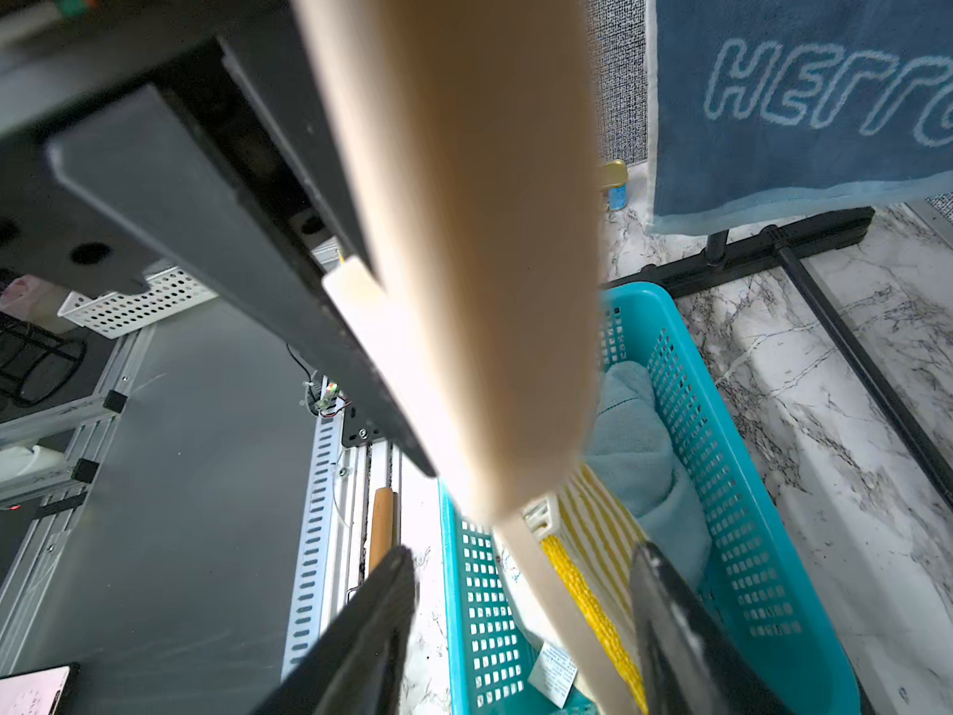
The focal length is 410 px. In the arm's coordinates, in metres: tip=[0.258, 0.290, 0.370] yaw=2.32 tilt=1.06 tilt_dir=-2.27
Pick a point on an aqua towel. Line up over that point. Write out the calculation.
Aqua towel: at (635, 448)
Going straight down, the gripper lands at: (598, 616)
Offset right in the image ≈ 0.050 m
Offset up in the image ≈ 0.132 m
Image right, in the arm's axes = (cos(yaw), sin(yaw)) = (cos(2.32), sin(2.32)) = (-0.681, 0.732)
Image up, in the arm's axes = (-sin(yaw), cos(yaw)) = (-0.732, -0.681)
Move = offset right × image right + offset up × image up = 0.050 × (-0.681, 0.732) + 0.132 × (-0.732, -0.681) = (-0.131, -0.053) m
Goal = tip + move = (0.258, 0.290) + (-0.131, -0.053) = (0.127, 0.237) m
Length of the move = √((-0.131)² + (-0.053)²) = 0.141 m
Lined up to begin with (within 0.02 m)? 0.141 ≥ 0.02, so no
